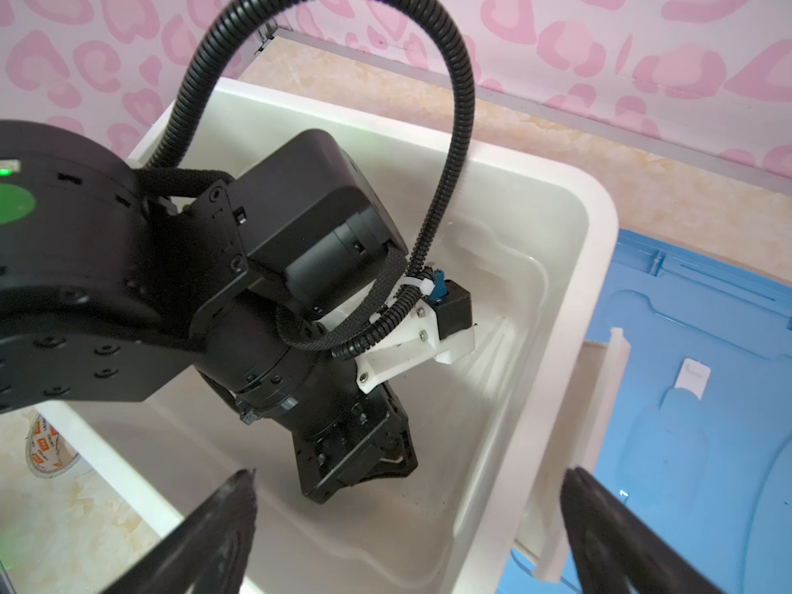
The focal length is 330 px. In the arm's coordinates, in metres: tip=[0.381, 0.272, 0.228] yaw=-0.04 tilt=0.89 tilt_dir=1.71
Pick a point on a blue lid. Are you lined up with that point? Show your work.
Blue lid: pixel (748, 471)
Spot straight below the gripper: (455, 461)
Gap right in the picture ~ 0.216 m
Gap up in the picture ~ -0.006 m
Picture right, in the arm's axes = (cos(yaw), sin(yaw)) = (cos(-0.04), sin(-0.04)) = (0.999, -0.040)
Picture up, in the arm's axes = (-sin(yaw), cos(yaw)) = (0.040, 0.999)
Move = gap right * picture right + gap up * picture up = 0.216 * (0.999, -0.040) + (-0.006) * (0.040, 0.999) = (0.216, -0.015) m
Goal = tip + move = (0.381, 0.272) + (0.216, -0.015) = (0.597, 0.257) m
Length of the move = sqrt(0.216**2 + (-0.015)**2) = 0.217 m
Lined up (within 0.02 m)? 0.217 >= 0.02, so no
